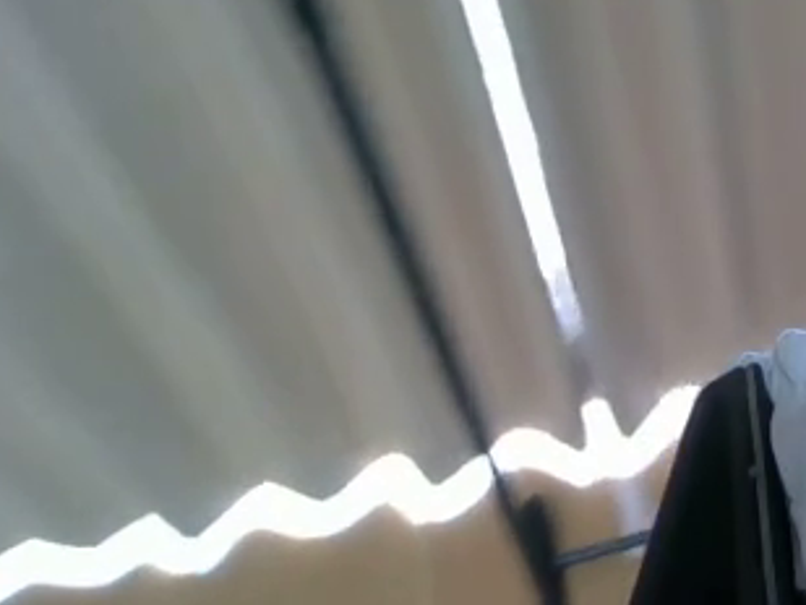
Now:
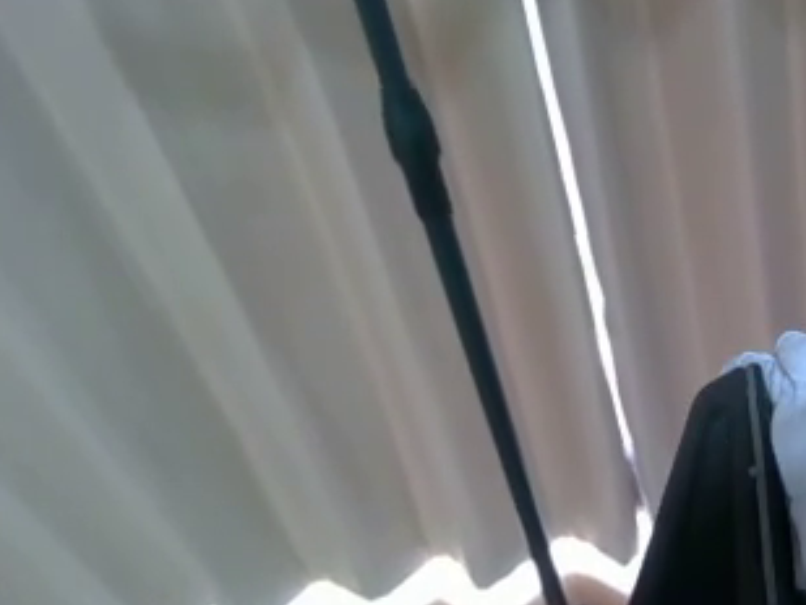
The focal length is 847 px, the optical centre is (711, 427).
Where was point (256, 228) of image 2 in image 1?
[127, 90]
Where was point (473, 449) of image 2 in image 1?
[403, 339]
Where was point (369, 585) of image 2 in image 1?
[314, 486]
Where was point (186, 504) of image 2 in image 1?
[95, 414]
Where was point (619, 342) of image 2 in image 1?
[551, 213]
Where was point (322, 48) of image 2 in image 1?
out of view
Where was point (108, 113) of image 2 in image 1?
out of view
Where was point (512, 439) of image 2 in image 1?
[432, 307]
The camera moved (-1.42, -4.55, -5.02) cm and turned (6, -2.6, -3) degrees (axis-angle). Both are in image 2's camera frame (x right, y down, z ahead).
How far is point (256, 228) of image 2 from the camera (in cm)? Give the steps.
Match in image 1: (127, 90)
Lens distortion: small
With the camera's turn undone = (127, 90) rotated by (-6, 2.6, 3) degrees = (216, 170)
Shift in y = 170 - 228 = -58 px
Pixels from centre = 170 - 427 = -257 px
Depth = (focal length * move down - pixels from centre * move ahead) / shift = (847 * (-4.55) - (-257) * (-5.02)) / (-58) = (-3853.85 - 1290.14) / (-58) = -5143.99 / (-58) = 88.7 cm
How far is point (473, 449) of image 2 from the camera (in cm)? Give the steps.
Match in image 1: (403, 339)
Lens distortion: small
With the camera's turn undone = (403, 339) rotated by (-6, 2.6, 3) degrees = (450, 414)
Shift in y = 414 - 449 = -35 px
Pixels from centre = 414 - 427 = -13 px
Depth = (focal length * move down - pixels from centre * move ahead) / shift = (847 * (-4.55) - (-13) * (-5.02)) / (-35) = (-3853.85 - 65.26) / (-35) = -3919.11 / (-35) = 112.0 cm
